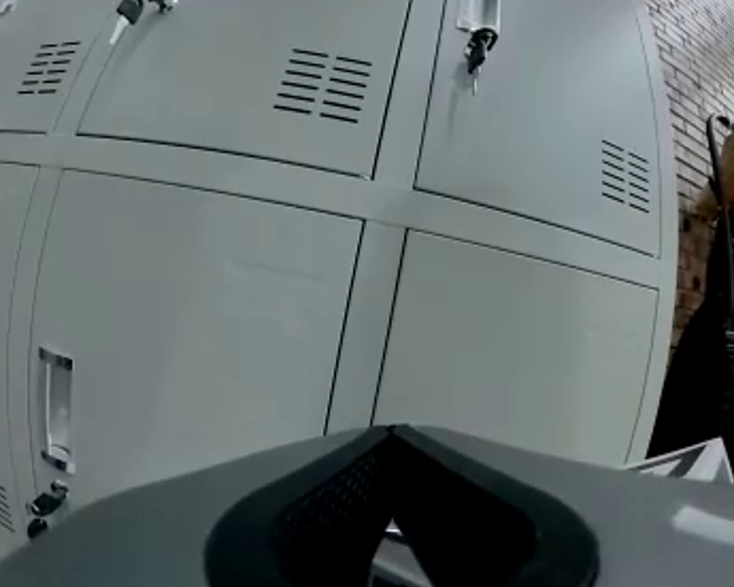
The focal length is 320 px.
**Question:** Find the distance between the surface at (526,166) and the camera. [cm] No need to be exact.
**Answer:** 23 cm

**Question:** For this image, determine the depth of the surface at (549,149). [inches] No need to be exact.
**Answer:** 9 in

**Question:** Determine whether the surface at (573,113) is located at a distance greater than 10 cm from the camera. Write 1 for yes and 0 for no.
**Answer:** 1

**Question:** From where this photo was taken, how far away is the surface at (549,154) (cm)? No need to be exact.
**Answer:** 24 cm

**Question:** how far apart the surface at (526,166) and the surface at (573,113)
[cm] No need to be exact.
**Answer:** 9 cm

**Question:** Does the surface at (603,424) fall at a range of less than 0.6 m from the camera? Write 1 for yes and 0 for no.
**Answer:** 1

